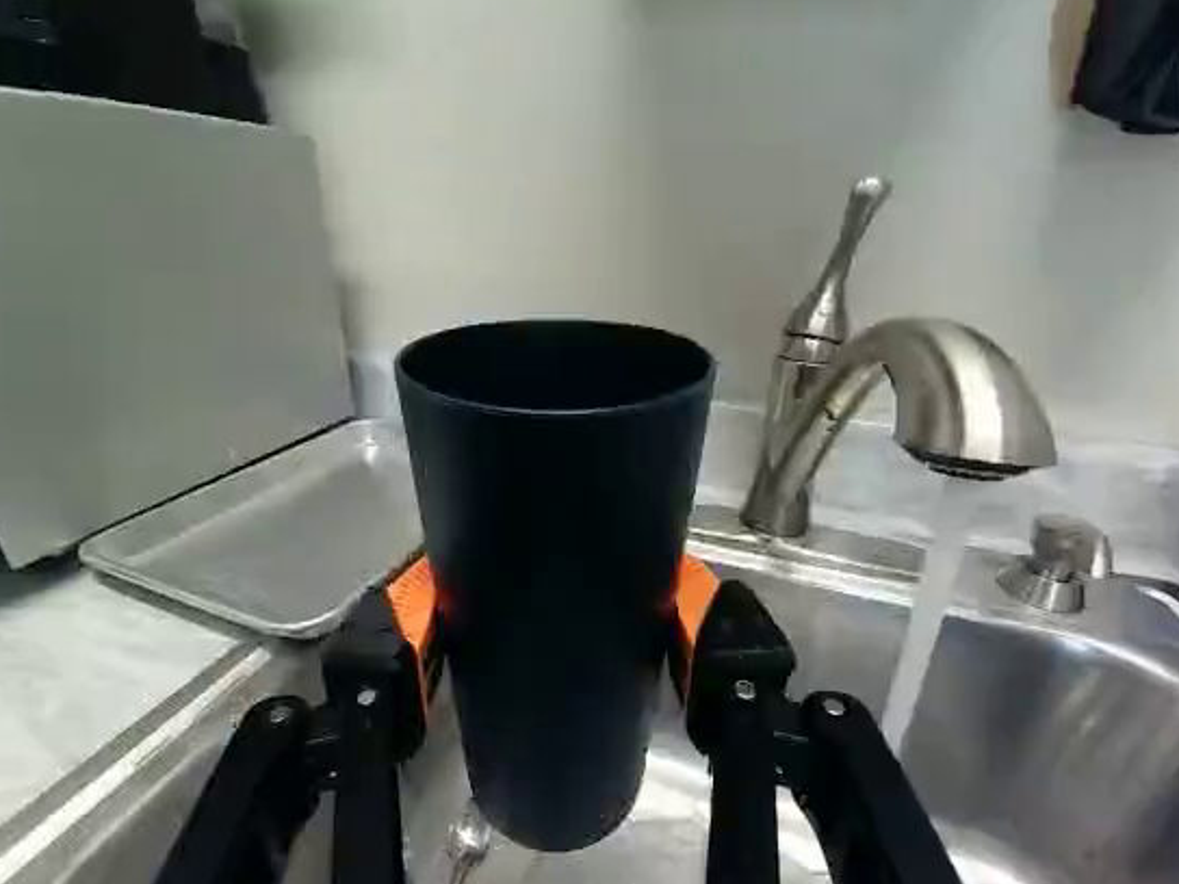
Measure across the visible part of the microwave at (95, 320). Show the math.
Physical size ≈ 30.3 cm
Edge pixels: (95, 98), (95, 531)
Size in the image = 531 − 98 = 433 px
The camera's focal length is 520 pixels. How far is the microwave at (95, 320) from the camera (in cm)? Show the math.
Distance from the camera = focal length × physical size / size in the image = 520 × 30.3 / 433 = 36.4 cm
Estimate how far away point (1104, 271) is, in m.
0.38
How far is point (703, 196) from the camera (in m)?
0.46
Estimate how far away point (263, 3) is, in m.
0.53
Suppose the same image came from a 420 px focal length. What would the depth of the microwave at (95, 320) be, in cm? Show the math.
Distance from the camera = focal length × physical size / size in the image = 420 × 30.3 / 433 = 29.4 cm
